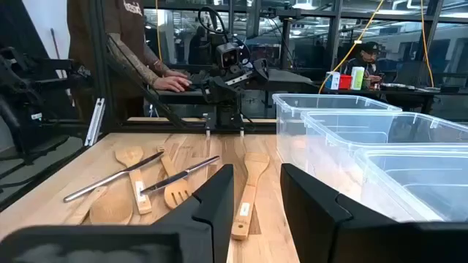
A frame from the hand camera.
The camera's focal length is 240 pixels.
forward fingertip travel left to the wooden spatula at pixel (248, 193):
278 mm
